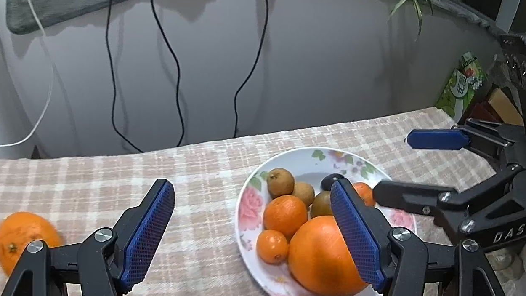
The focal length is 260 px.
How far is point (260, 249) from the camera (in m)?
0.180
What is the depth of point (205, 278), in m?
0.185
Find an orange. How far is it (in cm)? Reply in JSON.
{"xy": [321, 264], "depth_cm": 15.2}
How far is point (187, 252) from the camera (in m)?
0.202
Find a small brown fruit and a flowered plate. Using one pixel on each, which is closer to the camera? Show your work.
Small brown fruit: pixel (279, 180), depth ≈ 22.7 cm
Flowered plate: pixel (310, 165), depth ≈ 26.8 cm
Comparison: 22.7 < 26.8
Answer: small brown fruit
